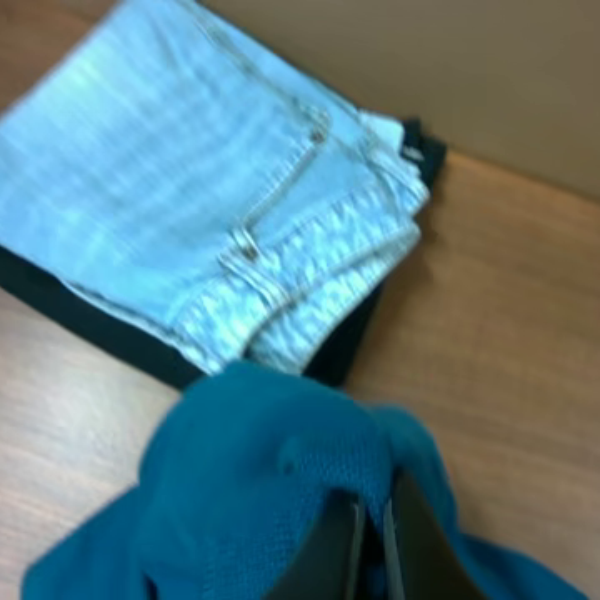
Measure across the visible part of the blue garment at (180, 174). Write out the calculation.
Actual size ≈ 27.4 cm
Endpoints: (36, 87), (371, 289)
Size in pixels = √((371 - 36)² + (289 - 87)²) = 391 px
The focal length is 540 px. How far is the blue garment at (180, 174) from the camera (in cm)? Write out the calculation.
Depth = focal length × actual size / size in pixels = 540 × 27.4 / 391 = 37.8 cm
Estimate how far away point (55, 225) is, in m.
0.332
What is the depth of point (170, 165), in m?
0.367
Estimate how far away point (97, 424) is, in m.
0.354
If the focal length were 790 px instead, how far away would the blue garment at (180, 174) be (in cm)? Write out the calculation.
Depth = focal length × actual size / size in pixels = 790 × 27.4 / 391 = 55.4 cm
